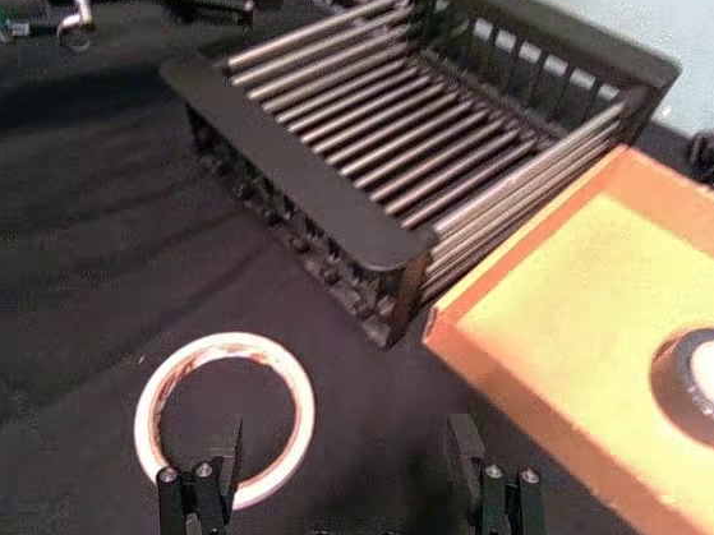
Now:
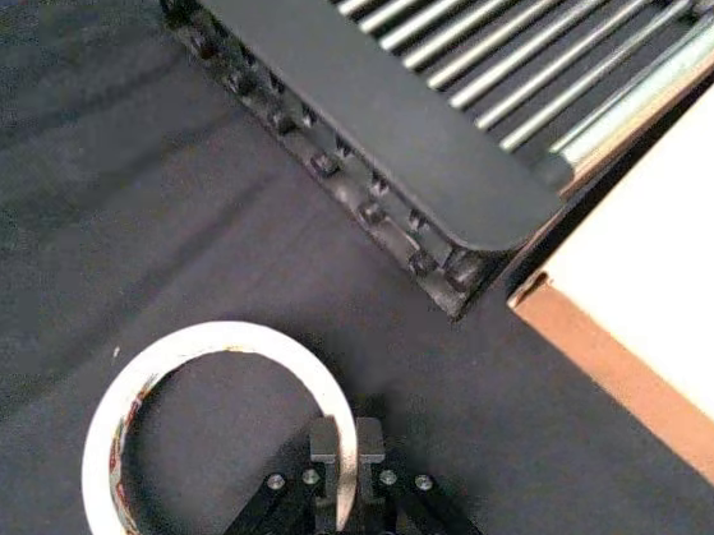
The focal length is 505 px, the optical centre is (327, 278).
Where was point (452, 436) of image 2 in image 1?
[378, 427]
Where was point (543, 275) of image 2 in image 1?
[436, 308]
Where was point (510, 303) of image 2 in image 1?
[423, 339]
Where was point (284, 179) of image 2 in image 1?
[270, 254]
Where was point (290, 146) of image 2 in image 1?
[276, 233]
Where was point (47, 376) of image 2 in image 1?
[86, 376]
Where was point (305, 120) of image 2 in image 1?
[287, 214]
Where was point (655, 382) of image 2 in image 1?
[510, 380]
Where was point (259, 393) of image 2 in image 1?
[240, 394]
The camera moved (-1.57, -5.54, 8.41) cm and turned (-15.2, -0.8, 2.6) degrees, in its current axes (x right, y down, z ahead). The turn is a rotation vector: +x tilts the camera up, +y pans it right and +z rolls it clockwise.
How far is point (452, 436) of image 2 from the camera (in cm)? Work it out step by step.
Match in image 1: (378, 427)
Lens distortion: small
With the camera's turn undone = (378, 427) rotated by (15.2, 0.8, -2.6) degrees = (386, 287)
Disparity in y = 287 - 436 = -149 px
Pixels from centre = 287 - 278 = 9 px
Depth = (focal length * move down - pixels from centre * move ahead) / disparity = (505 * (-5.54) - 9 * 8.41) / (-149) = (-2797.7 - 75.69) / (-149) = -2873.39 / (-149) = 19.3 cm
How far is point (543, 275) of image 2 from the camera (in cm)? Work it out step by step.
Match in image 1: (436, 308)
Lens distortion: small
With the camera's turn undone = (436, 308) rotated by (15.2, 0.8, -2.6) degrees = (444, 167)
Disparity in y = 167 - 275 = -108 px
Pixels from centre = 167 - 278 = -111 px
Depth = (focal length * move down - pixels from centre * move ahead) / disparity = (505 * (-5.54) - (-111) * 8.41) / (-108) = (-2797.7 - (-933.51)) / (-108) = -1864.19 / (-108) = 17.3 cm
